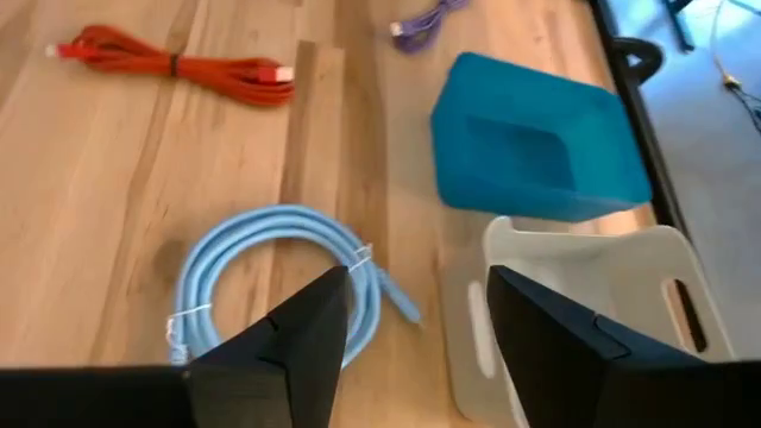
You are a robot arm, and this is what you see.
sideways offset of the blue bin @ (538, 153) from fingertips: Right by 14.3 centimeters.
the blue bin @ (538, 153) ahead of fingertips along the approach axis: 30.0 centimeters.
